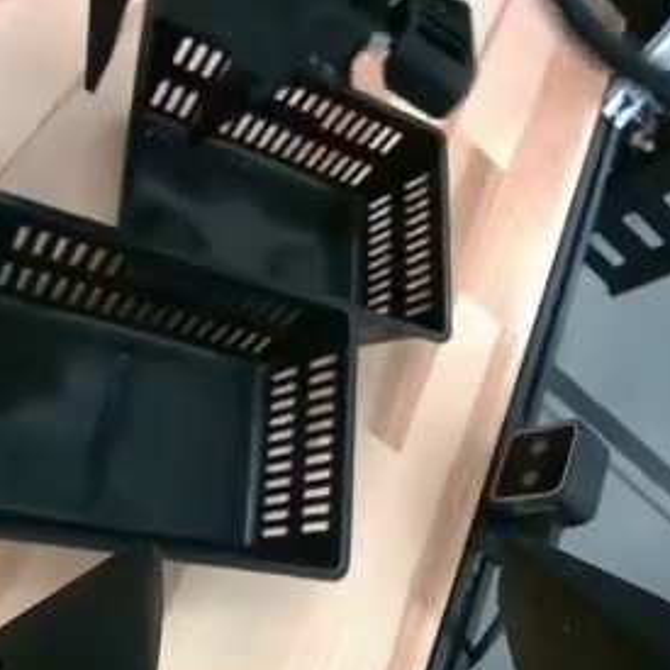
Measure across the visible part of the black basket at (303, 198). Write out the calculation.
Physical span: about 15.6 cm
Edges: (133, 114), (447, 255)
Span in the image = sqrt((447 - 133)^2 + (255 - 114)^2) = 344 px
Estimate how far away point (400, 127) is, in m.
0.378
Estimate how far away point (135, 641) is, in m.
0.088
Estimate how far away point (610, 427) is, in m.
2.062
